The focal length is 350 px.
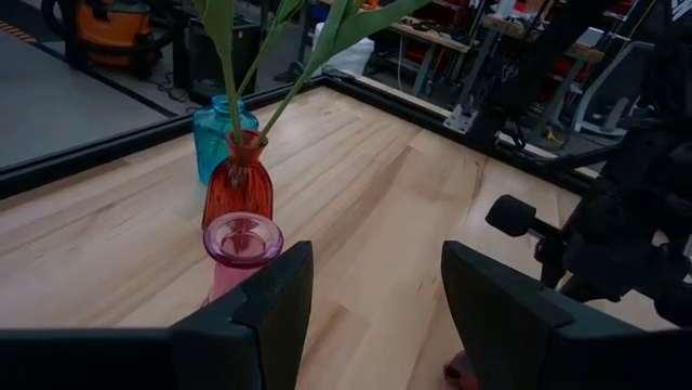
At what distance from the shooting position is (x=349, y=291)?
1.103 feet

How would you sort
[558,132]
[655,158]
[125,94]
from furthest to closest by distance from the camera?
[558,132] → [125,94] → [655,158]

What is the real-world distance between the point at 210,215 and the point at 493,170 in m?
0.530

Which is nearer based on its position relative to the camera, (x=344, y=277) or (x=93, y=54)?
(x=344, y=277)

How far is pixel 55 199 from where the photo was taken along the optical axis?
1.099 feet

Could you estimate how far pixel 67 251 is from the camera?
293 mm

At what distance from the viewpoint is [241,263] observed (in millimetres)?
145

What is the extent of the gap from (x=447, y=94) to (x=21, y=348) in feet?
12.036

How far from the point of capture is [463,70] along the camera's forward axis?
3.314 meters

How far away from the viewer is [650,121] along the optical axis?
0.880 feet

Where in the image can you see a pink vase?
(242, 244)

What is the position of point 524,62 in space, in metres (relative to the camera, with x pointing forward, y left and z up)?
(0.570, -0.290, 0.223)

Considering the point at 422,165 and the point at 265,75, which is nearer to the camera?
the point at 422,165

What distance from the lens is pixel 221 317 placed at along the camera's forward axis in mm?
60

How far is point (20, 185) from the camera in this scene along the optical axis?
0.329 m

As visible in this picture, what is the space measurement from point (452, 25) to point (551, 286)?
3257 millimetres

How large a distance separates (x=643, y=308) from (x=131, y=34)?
2.933 metres

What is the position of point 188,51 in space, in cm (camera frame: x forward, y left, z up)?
(228.6, 104.9, 96.4)
